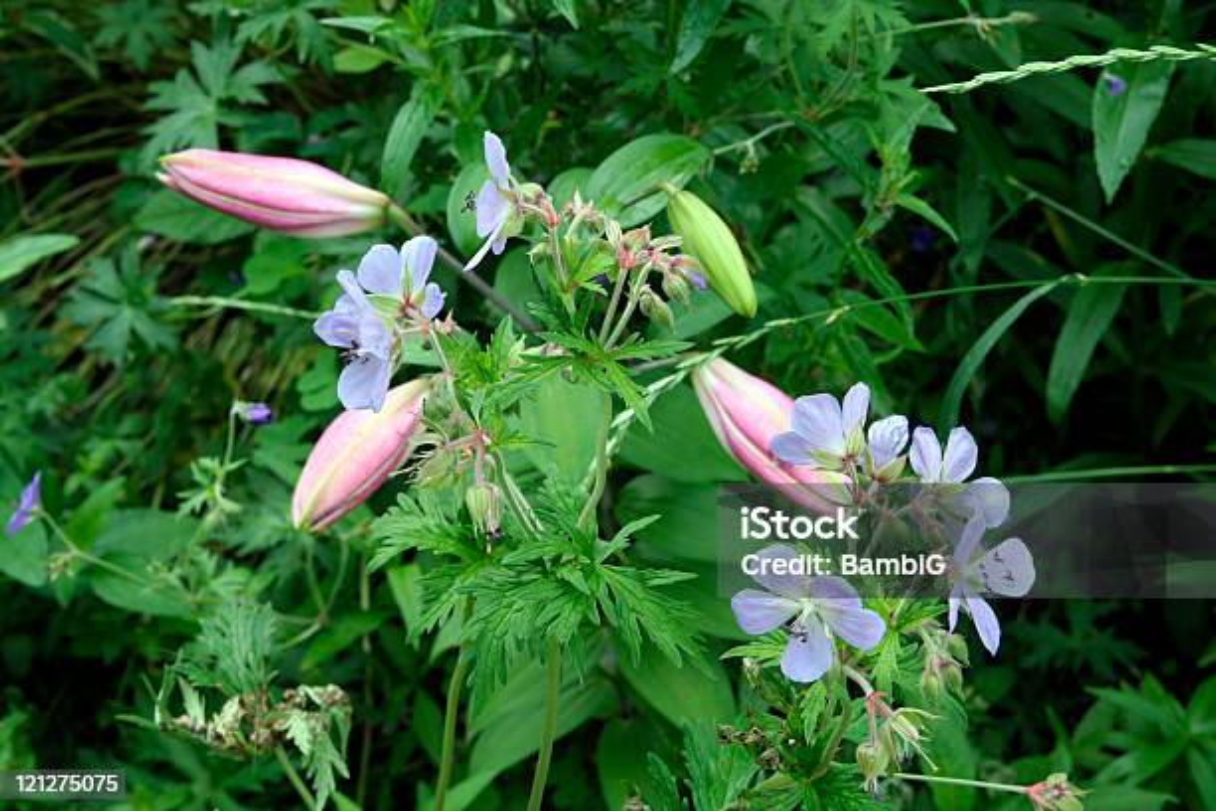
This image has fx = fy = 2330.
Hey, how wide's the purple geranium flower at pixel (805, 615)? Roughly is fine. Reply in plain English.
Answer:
The span of the purple geranium flower at pixel (805, 615) from edge to edge is 4 cm.
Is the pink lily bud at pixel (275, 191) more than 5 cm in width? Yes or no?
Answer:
no
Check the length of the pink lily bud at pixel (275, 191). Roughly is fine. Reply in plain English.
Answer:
Lengthwise, the pink lily bud at pixel (275, 191) comes in at around 8 cm.
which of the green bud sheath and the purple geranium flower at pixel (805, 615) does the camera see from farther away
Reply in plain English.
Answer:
Of the green bud sheath and the purple geranium flower at pixel (805, 615), the more distant from the viewpoint is the green bud sheath.
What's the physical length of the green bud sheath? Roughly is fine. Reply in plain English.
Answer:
The estimated length of the green bud sheath is 5 cm.
